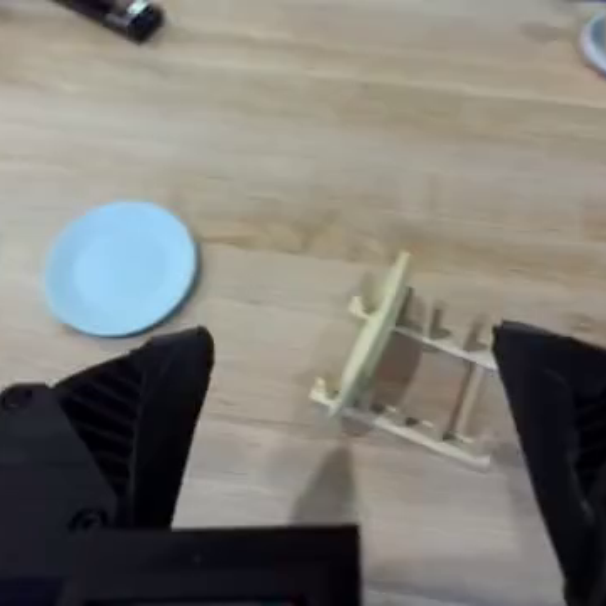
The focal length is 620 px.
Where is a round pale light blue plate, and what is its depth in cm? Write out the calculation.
Location: (123, 260)
Edge pixels: (46, 269), (196, 269)
Span in the image = 196 - 46 = 150 px
Physical span ≈ 11.5 cm
Distance from the camera = focal length * physical span / span in the image = 620 * 11.5 / 150 = 47.5 cm
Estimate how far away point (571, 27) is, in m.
0.580
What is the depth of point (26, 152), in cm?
52.2
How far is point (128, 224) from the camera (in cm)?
48.4
